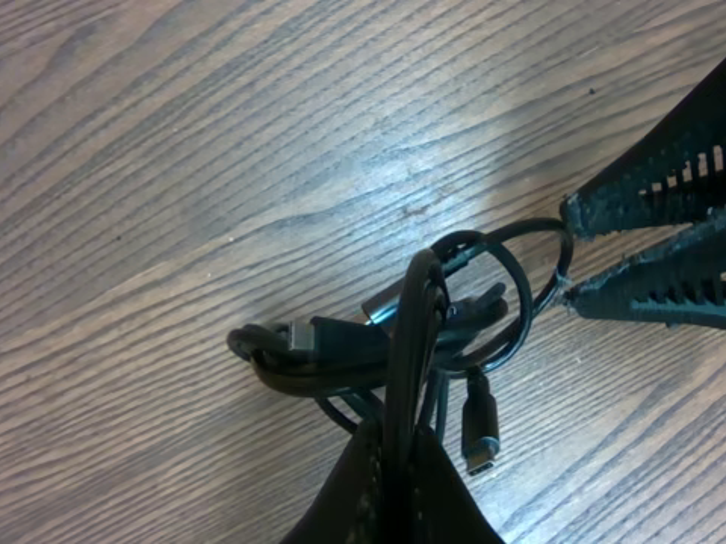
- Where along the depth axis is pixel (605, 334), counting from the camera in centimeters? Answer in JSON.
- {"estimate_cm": 23.2}
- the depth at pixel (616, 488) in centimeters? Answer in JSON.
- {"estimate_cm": 22.8}
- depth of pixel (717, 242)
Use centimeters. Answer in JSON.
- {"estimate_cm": 11.3}
